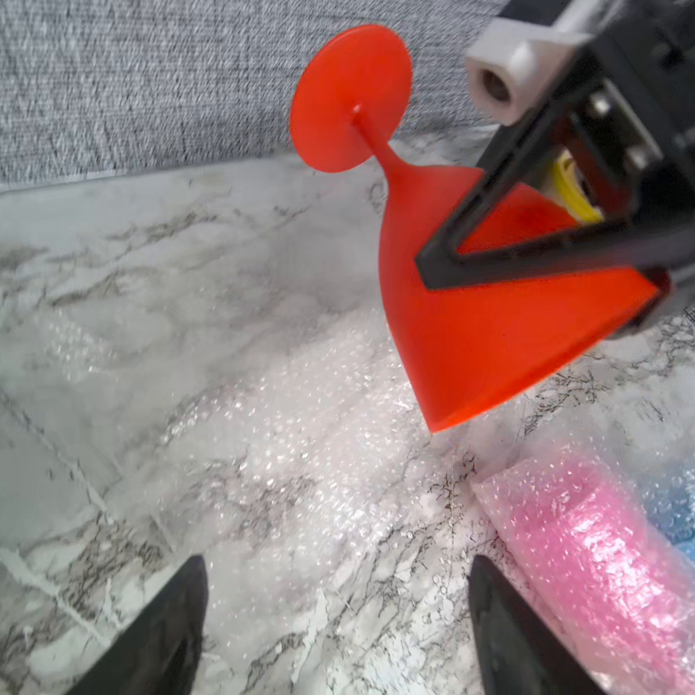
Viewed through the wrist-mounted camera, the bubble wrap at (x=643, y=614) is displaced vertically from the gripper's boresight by 0.141 meters down.
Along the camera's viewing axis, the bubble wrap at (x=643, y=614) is 0.226 meters out.
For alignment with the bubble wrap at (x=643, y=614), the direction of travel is right.
